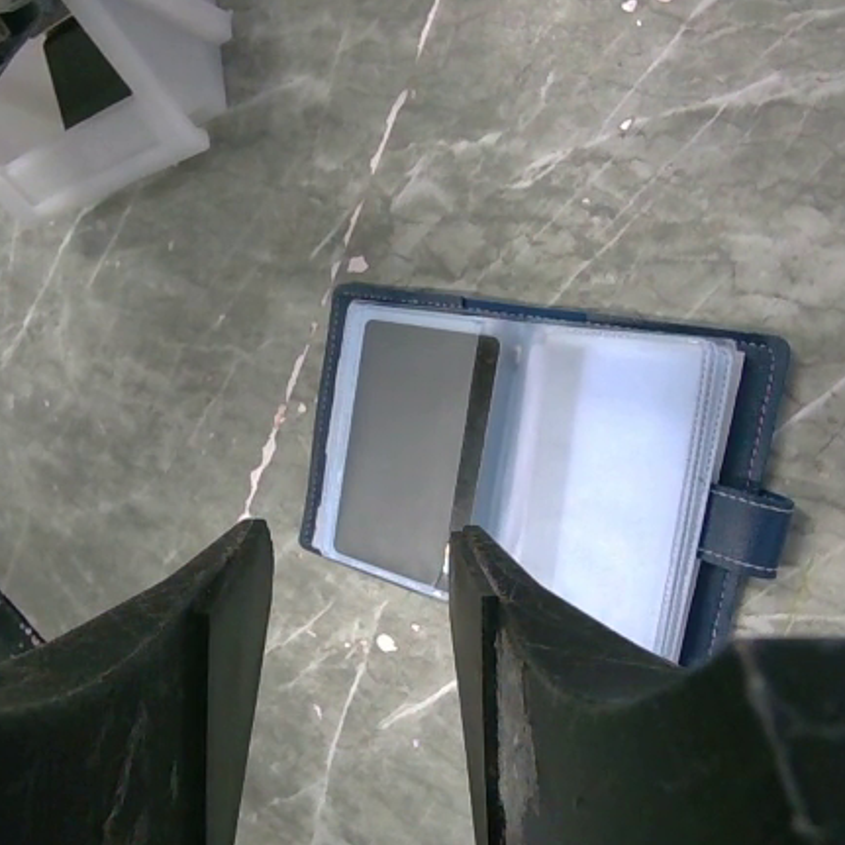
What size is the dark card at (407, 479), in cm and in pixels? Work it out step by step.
Real size: about 8.4 cm
Edge pixels: (393, 570), (433, 328)
Size in pixels = sqrt((433 - 393)^2 + (570 - 328)^2) = 245 px
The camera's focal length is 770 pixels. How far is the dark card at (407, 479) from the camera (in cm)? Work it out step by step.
Distance from the camera = focal length * real size / size in pixels = 770 * 8.4 / 245 = 26.4 cm
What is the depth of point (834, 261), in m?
0.203
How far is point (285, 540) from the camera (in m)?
0.314
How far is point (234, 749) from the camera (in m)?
0.110
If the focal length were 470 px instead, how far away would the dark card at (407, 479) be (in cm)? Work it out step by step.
Distance from the camera = focal length * real size / size in pixels = 470 * 8.4 / 245 = 16.1 cm
